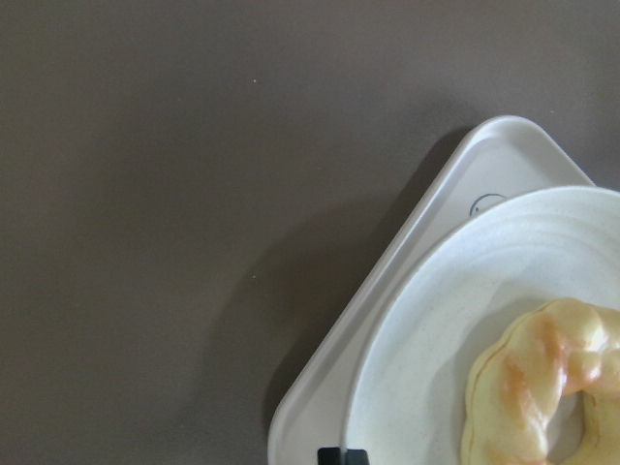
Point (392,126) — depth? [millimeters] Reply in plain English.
About 233 mm from the camera.
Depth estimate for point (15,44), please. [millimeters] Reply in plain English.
Point (15,44) sits about 183 mm away.
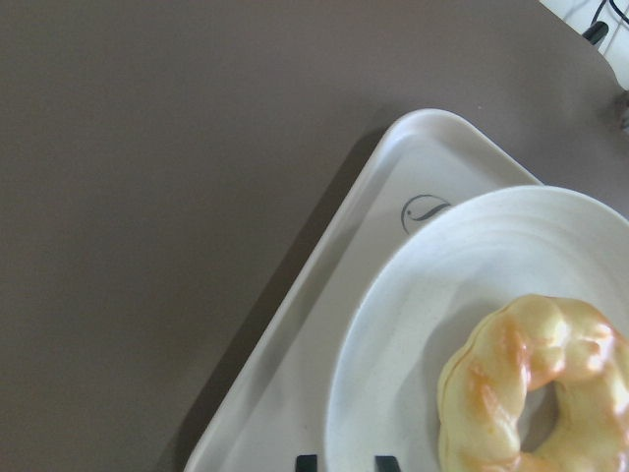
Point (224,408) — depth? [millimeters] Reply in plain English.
About 176 mm from the camera.
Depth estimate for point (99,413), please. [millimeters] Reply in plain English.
Point (99,413) sits about 171 mm away.
